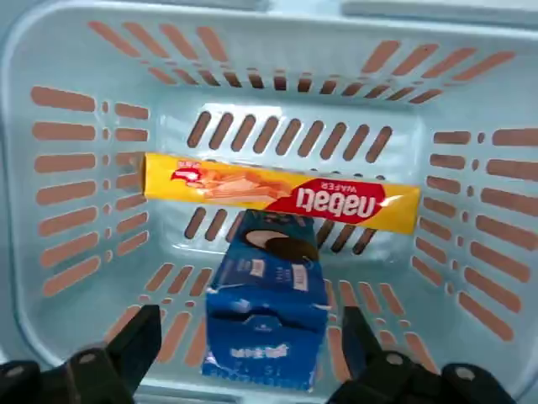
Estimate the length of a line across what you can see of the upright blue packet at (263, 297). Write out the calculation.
True span ≈ 6.0 cm
Endpoints: (207, 289), (328, 307)
Apparent span = sqrt((328 - 207)^2 + (307 - 289)^2) = 122 px
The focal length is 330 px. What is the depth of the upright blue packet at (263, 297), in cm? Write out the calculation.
Depth = focal length * true span / apparent span = 330 * 6.0 / 122 = 16.2 cm
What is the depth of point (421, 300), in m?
0.276
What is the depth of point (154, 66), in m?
0.237
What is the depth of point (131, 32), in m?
0.176
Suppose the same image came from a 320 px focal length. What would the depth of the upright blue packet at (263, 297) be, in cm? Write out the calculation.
Depth = focal length * true span / apparent span = 320 * 6.0 / 122 = 15.7 cm
